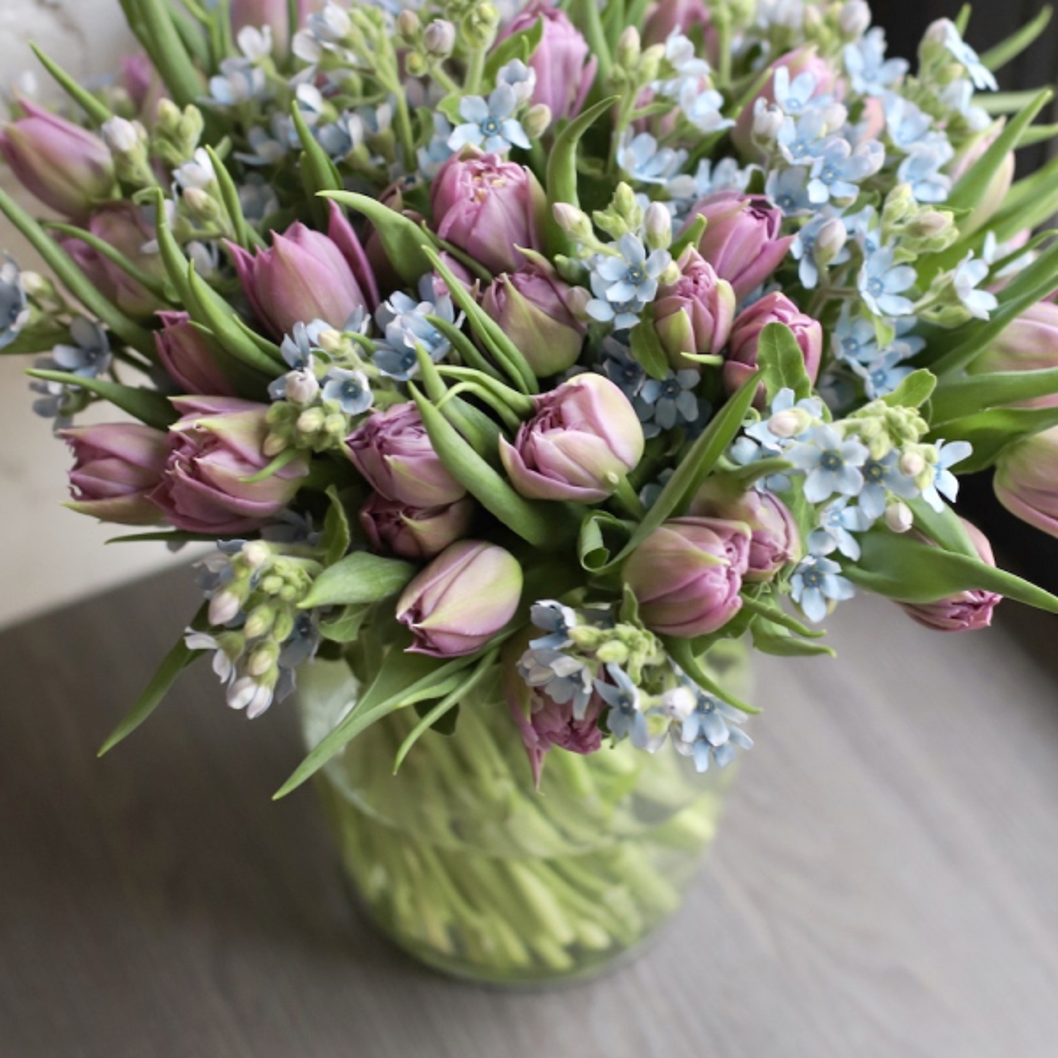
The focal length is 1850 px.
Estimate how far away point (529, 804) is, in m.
0.82
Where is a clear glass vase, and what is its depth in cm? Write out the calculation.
Position in the image: (510, 834)
Edge pixels: (320, 792), (693, 873)
Size in pixels = √((693 - 320)² + (873 - 792)²) = 382 px
Physical size ≈ 17.9 cm
Distance = focal length · physical size / size in pixels = 1850 · 17.9 / 382 = 86.7 cm
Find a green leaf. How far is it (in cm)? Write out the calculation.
Position in the image: (119, 395)
Edge pixels: (30, 367), (177, 417)
Size in pixels = √((177 - 30)² + (417 - 367)²) = 155 px
Physical size ≈ 5.7 cm
Distance = focal length · physical size / size in pixels = 1850 · 5.7 / 155 = 68.0 cm
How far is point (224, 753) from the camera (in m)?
1.02
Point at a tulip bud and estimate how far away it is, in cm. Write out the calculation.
Position in the image: (575, 443)
Edge pixels: (514, 484), (630, 406)
Size in pixels = √((630 - 514)² + (484 - 406)²) = 140 px
Physical size ≈ 4.6 cm
Distance = focal length · physical size / size in pixels = 1850 · 4.6 / 140 = 60.8 cm
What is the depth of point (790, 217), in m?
0.67
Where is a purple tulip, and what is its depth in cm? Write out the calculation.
Position in the image: (223, 468)
Edge pixels: (205, 397), (237, 531)
Size in pixels = √((237 - 205)² + (531 - 397)²) = 138 px
Physical size ≈ 4.6 cm
Distance = focal length · physical size / size in pixels = 1850 · 4.6 / 138 = 61.7 cm
